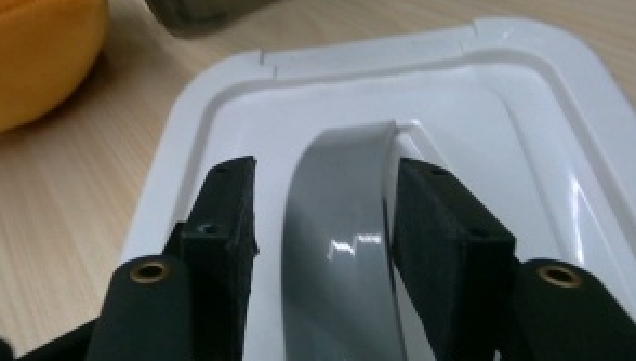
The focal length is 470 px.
Do you think the point at (509,351) or the counter at (37,225) is closer to the camera?
A. the point at (509,351) B. the counter at (37,225)
-> A
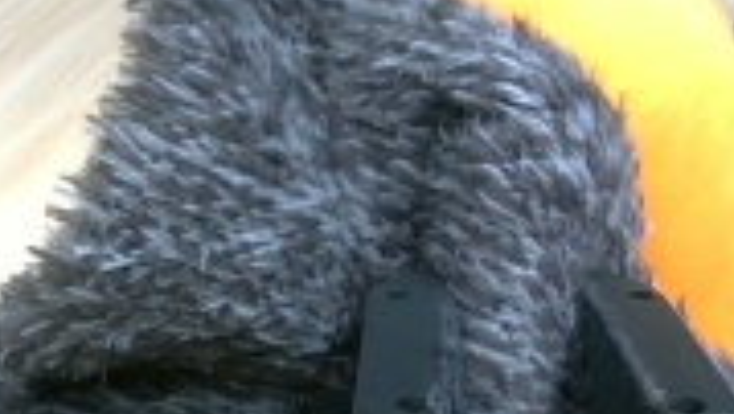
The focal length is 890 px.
Do you think the point at (547,92) or the point at (71,18) is closer to the camera?
A. the point at (71,18) B. the point at (547,92)
-> B
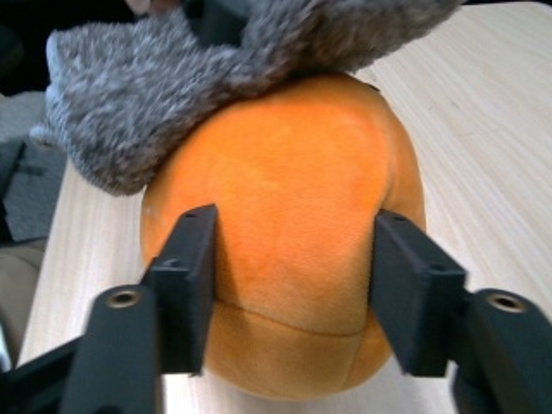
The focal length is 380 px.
Do you think the point at (490,40) or the point at (199,319) is closer to the camera?
A. the point at (199,319) B. the point at (490,40)
-> A
